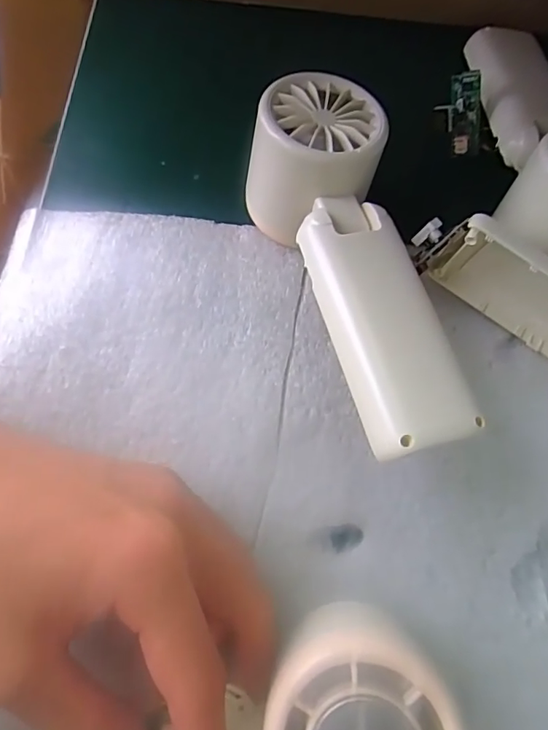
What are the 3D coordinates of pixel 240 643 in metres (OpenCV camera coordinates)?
(-0.011, 0.094, 0.169)

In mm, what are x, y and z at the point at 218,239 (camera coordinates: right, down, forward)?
(-26, -60, 240)

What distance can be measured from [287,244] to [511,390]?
121mm

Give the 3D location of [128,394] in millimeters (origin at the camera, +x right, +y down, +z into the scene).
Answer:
(-63, 13, 219)

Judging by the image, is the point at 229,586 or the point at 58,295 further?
the point at 58,295

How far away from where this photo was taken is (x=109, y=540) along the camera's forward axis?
141mm

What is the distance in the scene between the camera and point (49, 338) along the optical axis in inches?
8.81

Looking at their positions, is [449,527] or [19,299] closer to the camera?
[449,527]

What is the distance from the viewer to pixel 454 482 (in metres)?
0.211

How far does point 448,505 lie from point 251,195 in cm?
16.2

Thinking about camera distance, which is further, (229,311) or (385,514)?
(229,311)

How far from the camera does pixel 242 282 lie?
0.232 metres

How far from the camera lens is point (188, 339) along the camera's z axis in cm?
22.4

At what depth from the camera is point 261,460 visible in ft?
0.690

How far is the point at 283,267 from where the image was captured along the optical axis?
0.774 feet

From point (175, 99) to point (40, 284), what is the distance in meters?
0.220

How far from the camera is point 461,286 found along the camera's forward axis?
22.7 centimetres

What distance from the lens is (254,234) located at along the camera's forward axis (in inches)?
9.52

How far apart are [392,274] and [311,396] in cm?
6.2

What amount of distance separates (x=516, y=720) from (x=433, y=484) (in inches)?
3.45

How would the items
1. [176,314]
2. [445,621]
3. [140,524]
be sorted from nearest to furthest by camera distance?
[140,524] → [445,621] → [176,314]

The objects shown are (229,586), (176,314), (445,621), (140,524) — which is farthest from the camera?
(176,314)

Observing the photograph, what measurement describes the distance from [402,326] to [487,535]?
0.095 metres
